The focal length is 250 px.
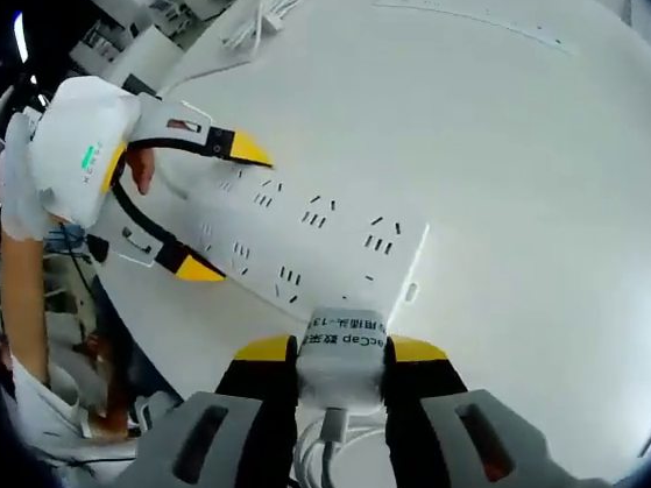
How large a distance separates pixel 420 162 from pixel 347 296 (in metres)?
0.111

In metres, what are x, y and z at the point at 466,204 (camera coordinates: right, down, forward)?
(0.099, -0.027, 0.151)

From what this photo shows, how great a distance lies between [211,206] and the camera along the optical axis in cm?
18.9

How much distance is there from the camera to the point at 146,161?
154mm

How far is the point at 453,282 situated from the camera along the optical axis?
0.485 feet

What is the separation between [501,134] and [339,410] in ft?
0.708

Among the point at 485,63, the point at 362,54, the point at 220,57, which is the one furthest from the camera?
the point at 220,57

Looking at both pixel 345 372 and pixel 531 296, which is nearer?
pixel 345 372

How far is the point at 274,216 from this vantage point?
0.165 meters

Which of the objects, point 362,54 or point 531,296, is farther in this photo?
point 362,54

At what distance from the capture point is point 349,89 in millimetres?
198

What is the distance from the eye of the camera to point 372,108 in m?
0.187

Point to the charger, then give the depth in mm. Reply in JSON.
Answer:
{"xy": [342, 356], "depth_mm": 83}

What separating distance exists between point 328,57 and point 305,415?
349 millimetres

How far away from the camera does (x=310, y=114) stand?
20.6 cm

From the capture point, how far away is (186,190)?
0.816ft

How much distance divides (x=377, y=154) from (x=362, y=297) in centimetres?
11.0

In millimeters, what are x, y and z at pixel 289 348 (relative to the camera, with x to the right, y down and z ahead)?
(-15, 42, 92)
